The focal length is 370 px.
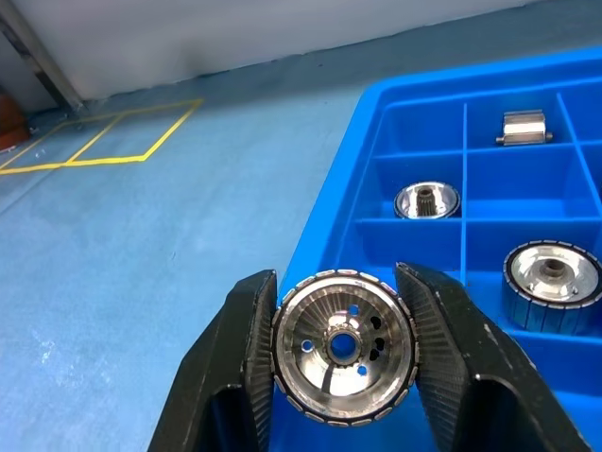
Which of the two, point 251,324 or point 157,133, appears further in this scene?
point 157,133

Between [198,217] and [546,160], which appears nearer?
[546,160]

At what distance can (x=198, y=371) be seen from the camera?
6.6 centimetres

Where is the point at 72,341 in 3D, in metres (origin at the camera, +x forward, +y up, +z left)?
(0.248, -0.079, 0.156)

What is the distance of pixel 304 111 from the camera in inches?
16.72

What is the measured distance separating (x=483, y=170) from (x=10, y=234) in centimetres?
49.1

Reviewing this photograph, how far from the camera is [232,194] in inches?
13.09

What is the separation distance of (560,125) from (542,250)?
0.087 m

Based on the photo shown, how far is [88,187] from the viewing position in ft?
1.497

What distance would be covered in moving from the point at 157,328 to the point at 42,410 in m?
0.075

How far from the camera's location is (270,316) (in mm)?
96

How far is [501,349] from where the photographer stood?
0.215ft

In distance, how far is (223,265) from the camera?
261 mm

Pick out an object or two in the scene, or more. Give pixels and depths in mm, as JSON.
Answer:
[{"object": "roller", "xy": [344, 346], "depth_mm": 94}]

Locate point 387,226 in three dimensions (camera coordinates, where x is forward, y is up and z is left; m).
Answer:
(0.177, 0.000, -0.041)

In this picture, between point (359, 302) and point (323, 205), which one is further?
point (323, 205)

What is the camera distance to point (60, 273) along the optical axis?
32.1cm

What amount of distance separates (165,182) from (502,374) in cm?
38.4
